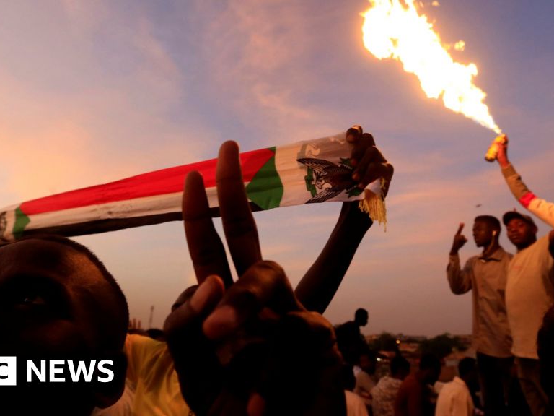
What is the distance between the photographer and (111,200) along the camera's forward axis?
5.03 metres

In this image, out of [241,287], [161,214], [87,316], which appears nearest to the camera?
[241,287]

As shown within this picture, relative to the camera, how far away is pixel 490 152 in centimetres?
554

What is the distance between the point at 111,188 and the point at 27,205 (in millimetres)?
1614

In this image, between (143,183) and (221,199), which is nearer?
(221,199)

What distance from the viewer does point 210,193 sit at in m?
4.00

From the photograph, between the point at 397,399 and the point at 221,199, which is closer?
the point at 221,199

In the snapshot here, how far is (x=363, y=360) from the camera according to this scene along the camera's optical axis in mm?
8764

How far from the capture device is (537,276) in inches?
175

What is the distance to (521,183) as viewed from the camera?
534 centimetres

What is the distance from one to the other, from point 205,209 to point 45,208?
17.4ft

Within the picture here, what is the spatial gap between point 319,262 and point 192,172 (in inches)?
38.0

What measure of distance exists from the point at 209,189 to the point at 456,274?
3971 millimetres

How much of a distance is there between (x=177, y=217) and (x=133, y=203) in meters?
0.65

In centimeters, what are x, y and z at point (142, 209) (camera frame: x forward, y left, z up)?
(471, 147, -2)

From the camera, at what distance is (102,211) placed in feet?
16.7

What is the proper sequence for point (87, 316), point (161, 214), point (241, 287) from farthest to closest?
point (161, 214) → point (87, 316) → point (241, 287)

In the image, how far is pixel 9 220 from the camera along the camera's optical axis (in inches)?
233

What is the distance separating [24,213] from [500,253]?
641 centimetres

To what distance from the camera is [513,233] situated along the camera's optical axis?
17.1 ft

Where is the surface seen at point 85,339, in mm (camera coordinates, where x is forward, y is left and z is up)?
(1620, 723, -496)

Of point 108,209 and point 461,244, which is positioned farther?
point 461,244

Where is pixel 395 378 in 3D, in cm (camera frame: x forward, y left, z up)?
(718, -195, -281)
